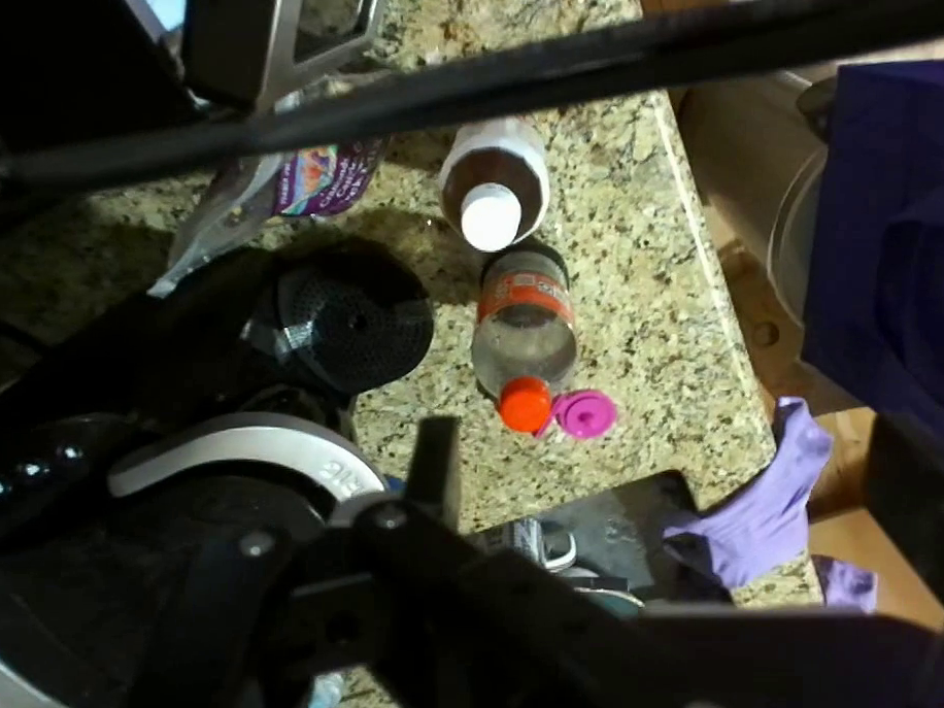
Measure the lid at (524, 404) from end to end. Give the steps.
Physical span ≈ 3.2 cm
Edge pixels: (524, 376), (524, 432)
Span in pixels = 432 − 376 = 56 px
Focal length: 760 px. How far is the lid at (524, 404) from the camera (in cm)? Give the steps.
Depth = focal length × physical span / span in pixels = 760 × 3.2 / 56 = 43.4 cm
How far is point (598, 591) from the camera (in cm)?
96.6
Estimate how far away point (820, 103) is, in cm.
80.0
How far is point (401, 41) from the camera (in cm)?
54.1
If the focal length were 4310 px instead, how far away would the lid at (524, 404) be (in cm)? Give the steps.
Depth = focal length × physical span / span in pixels = 4310 × 3.2 / 56 = 246.3 cm
